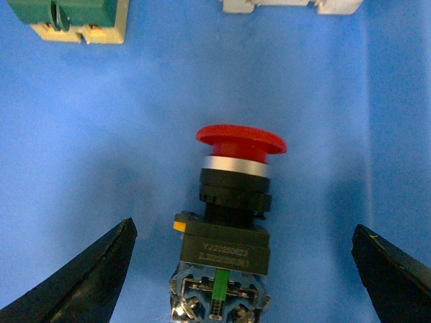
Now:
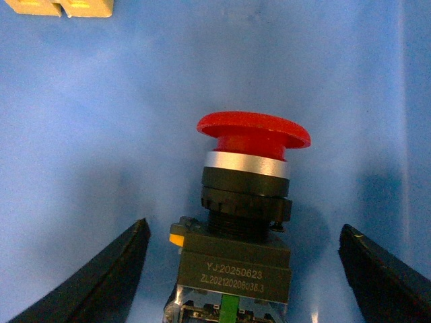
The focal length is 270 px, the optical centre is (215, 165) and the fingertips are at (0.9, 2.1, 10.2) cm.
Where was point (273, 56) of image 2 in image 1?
[261, 76]
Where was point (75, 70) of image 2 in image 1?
[87, 87]
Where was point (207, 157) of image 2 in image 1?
[204, 160]
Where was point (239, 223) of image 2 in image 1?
[229, 212]
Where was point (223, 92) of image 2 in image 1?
[217, 106]
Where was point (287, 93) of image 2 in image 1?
[271, 108]
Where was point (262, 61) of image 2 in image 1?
[252, 80]
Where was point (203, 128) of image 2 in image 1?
[200, 137]
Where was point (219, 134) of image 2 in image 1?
[214, 142]
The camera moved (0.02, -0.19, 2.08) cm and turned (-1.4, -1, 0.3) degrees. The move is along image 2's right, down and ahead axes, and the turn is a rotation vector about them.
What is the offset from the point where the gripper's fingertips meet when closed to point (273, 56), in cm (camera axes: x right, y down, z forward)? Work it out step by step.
In image 1: (261, 76)
Lens distortion: small
Corrected for the turn = (261, 76) rotated by (1.4, 1, -0.3) degrees = (266, 68)
Shift in y = 68 − 56 = 12 px
Pixels from centre = 68 − 165 = -97 px
Depth = (focal length × move down − pixels from centre × move ahead) / shift = (270 × (-0.19) − (-97) × 2.08) / 12 = (-51.3 − (-201.76)) / 12 = 150.46 / 12 = 12.5 cm
Right of the camera = (x − centre x) × depth / focal length = (273 − 215) × 12.5 / 270 = 2.7 cm
Down from the camera = (y − centre y) × depth / focal length = (56 − 165) × 12.5 / 270 = -5.0 cm
Offset = (right, down, depth) − fingertips = (2.7, -5.0, 12.5) − (0.9, 2.1, 10.2) = (1.8, -7.1, 2.3) cm
Between the fingers? no
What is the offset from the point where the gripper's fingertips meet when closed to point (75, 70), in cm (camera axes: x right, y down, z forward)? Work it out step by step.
In image 1: (87, 87)
Lens distortion: small, but the shift is too small to rely on once the turn is undone
Depth by eye ≈ 11.7 cm
Right of the camera ≈ -6.2 cm
Down from the camera ≈ -4.2 cm
Offset = (right, down, depth) − fingertips = (-6.2, -4.2, 11.7) − (0.9, 2.1, 10.2) = (-7.1, -6.3, 1.5) cm
Between the fingers? no
